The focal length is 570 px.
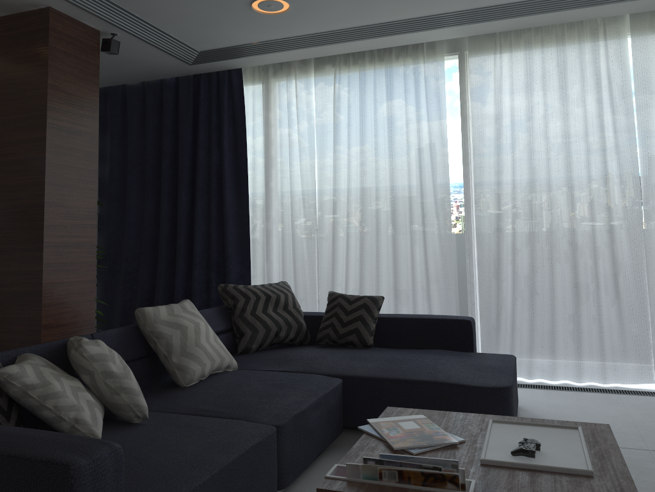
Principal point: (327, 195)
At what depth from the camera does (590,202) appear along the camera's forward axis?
397 cm

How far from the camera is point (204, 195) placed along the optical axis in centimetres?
502

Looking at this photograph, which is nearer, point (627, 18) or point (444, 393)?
point (444, 393)

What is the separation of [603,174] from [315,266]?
89.7 inches

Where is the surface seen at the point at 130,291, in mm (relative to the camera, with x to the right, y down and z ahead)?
(-1814, 881, 5209)

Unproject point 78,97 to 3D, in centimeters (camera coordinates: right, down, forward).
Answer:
(-169, -66, 384)

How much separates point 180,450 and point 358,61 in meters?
3.55

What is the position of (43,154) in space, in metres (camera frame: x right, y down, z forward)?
(-1.79, -0.26, 3.55)

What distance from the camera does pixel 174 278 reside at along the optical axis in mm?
5118

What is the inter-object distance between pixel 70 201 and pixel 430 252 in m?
2.61

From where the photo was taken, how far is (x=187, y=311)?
9.89ft

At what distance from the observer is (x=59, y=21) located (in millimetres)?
3707

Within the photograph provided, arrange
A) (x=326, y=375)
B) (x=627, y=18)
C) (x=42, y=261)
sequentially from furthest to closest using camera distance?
(x=627, y=18), (x=42, y=261), (x=326, y=375)

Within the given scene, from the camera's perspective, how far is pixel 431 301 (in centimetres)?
431

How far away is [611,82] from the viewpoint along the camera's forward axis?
157 inches

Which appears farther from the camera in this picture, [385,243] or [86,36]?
[385,243]

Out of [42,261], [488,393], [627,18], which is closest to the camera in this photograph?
[488,393]

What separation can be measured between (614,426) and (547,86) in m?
2.32

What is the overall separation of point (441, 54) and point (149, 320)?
301 cm

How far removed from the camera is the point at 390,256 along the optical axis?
451cm

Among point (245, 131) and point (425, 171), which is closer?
point (425, 171)

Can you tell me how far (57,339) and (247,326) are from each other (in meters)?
1.19

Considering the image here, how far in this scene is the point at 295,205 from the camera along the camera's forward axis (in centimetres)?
477
